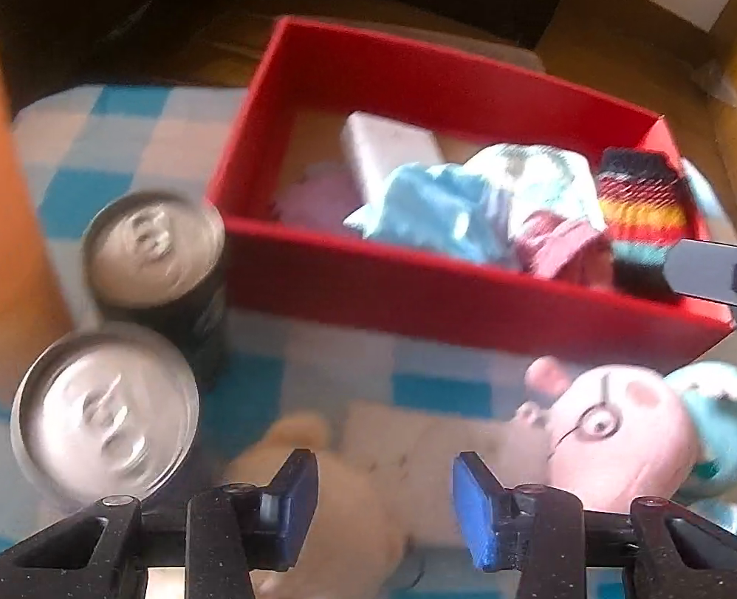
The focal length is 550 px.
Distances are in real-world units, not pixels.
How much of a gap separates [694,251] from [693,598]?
123 millimetres

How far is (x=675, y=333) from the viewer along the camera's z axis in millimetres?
266

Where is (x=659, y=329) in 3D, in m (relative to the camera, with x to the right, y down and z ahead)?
(0.153, 0.014, 0.264)

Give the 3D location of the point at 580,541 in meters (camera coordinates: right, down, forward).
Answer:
(0.033, 0.038, 0.077)

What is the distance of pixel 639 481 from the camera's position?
197 mm

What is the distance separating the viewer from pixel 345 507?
0.183 metres

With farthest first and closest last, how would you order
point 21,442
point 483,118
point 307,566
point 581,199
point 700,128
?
point 700,128 → point 483,118 → point 581,199 → point 307,566 → point 21,442

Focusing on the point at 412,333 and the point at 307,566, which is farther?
the point at 412,333

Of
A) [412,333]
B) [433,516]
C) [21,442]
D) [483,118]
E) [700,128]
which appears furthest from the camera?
[700,128]

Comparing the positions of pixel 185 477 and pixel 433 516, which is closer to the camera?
pixel 185 477

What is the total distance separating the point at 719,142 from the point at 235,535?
1.283 meters

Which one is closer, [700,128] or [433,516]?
[433,516]

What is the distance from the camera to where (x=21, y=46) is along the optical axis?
1.381ft

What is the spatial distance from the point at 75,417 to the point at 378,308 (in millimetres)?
166

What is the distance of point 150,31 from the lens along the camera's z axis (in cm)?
83.0

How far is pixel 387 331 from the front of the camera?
0.291m

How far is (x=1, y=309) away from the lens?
0.523 ft

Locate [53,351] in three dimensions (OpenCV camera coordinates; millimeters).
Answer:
(-89, 13, 138)

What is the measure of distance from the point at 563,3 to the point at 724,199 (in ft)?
2.070

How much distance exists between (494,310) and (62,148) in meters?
0.290

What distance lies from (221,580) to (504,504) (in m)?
0.054

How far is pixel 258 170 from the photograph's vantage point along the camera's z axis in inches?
12.31

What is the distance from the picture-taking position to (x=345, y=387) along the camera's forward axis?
27.2 cm
